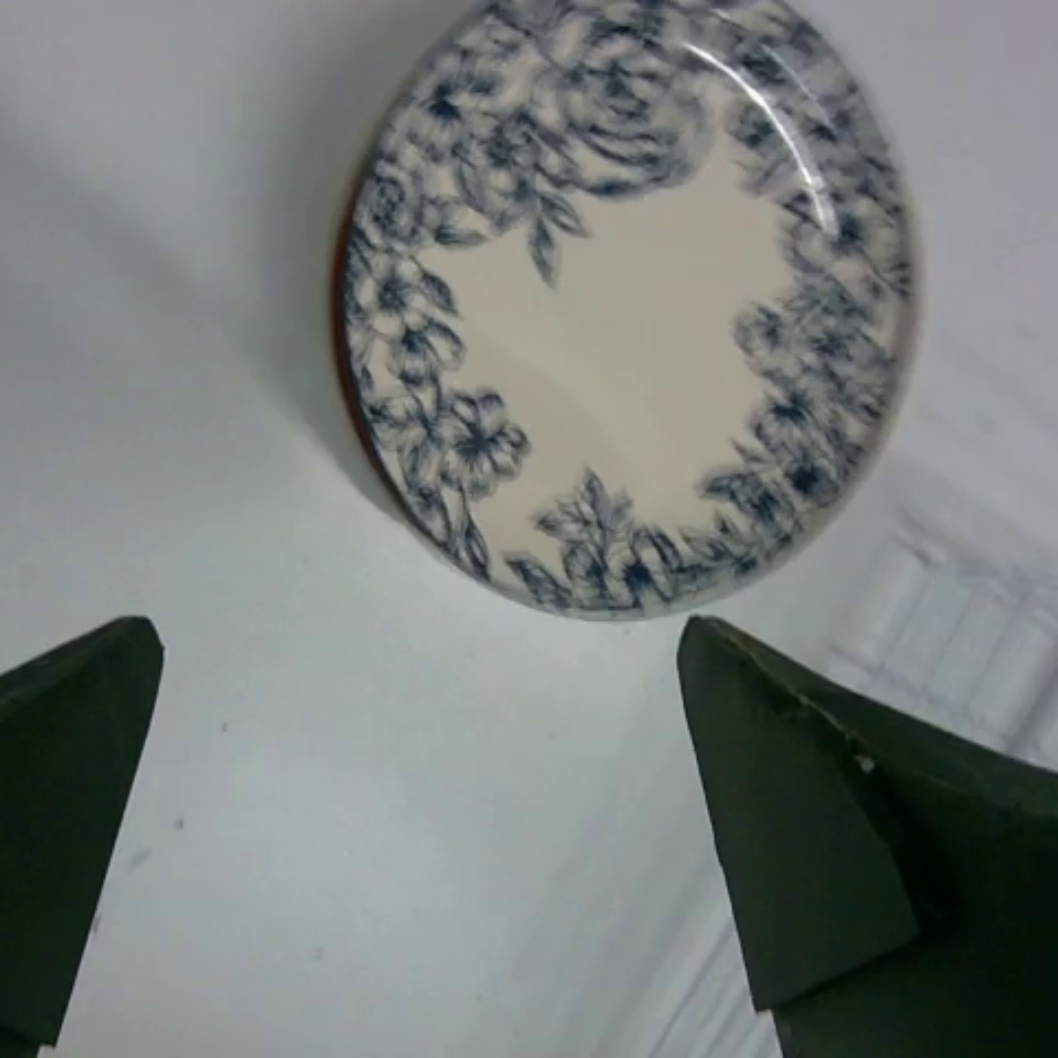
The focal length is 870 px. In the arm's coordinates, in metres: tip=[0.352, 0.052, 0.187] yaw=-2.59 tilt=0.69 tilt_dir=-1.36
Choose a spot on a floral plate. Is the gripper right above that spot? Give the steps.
Floral plate: at (624, 265)
Going straight down, the gripper lands at: (303, 467)
Offset right in the picture ≈ 0.117 m
Offset up in the picture ≈ 0.072 m
Picture right, in the arm's axes = (cos(yaw), sin(yaw)) = (cos(-2.59), sin(-2.59)) = (-0.852, -0.524)
Picture up, in the arm's axes = (-sin(yaw), cos(yaw)) = (0.524, -0.852)
Move = offset right × picture right + offset up × picture up = 0.117 × (-0.852, -0.524) + 0.072 × (0.524, -0.852) = (-0.062, -0.123) m
Goal = tip + move = (0.352, 0.052) + (-0.062, -0.123) = (0.290, -0.071) m
Length of the move = √((-0.062)² + (-0.123)²) = 0.138 m
Lined up (within 0.02 m)? 0.138 ≥ 0.02, so no
